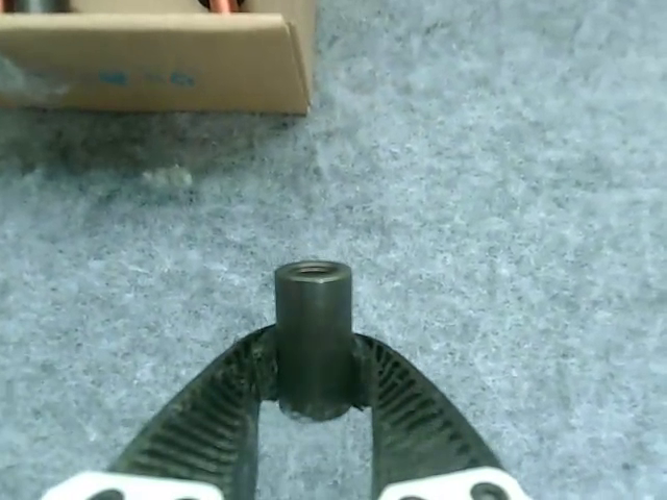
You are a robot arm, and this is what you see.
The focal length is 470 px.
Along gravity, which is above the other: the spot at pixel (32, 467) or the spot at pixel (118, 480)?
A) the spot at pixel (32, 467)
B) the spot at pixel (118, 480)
B)
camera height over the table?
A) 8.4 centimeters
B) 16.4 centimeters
B)
